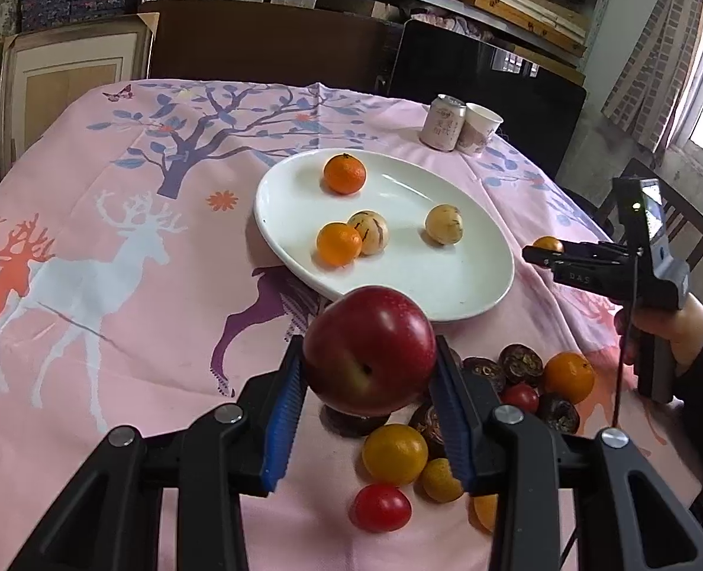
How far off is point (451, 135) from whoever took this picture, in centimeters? 56.8 cm
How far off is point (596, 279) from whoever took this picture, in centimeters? 25.9 cm
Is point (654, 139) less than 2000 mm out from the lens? yes
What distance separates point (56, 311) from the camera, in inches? 8.0 in
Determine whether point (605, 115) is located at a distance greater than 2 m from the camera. no
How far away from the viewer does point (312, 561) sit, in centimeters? 14.9 cm
